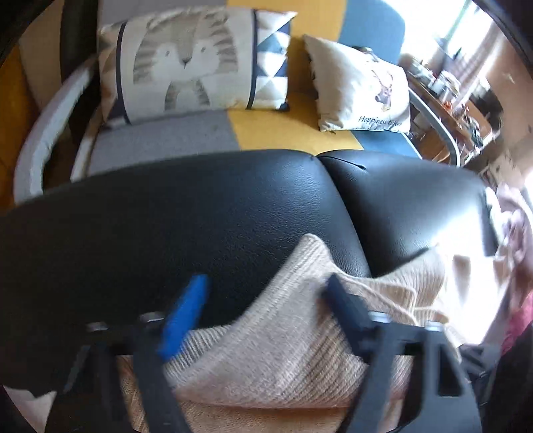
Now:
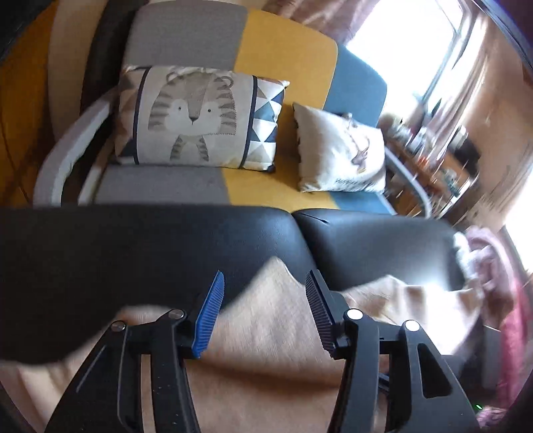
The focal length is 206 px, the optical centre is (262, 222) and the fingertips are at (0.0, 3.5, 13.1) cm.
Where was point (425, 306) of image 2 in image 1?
[469, 279]
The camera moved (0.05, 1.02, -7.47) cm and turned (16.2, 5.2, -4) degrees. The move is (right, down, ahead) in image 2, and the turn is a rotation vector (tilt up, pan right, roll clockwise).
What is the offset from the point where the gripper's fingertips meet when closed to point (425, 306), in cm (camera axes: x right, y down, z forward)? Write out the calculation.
Match in image 1: (469, 279)
Lens distortion: too large to triangulate
Depth ~ 20.1 cm
Right of the camera ~ 22.9 cm
Down from the camera ~ 11.7 cm
From the fingertips = (right, down, depth) - fingertips = (22.9, 11.7, 20.1) - (0.0, 3.5, 13.1) = (22.9, 8.2, 7.0) cm
Between the fingers? no
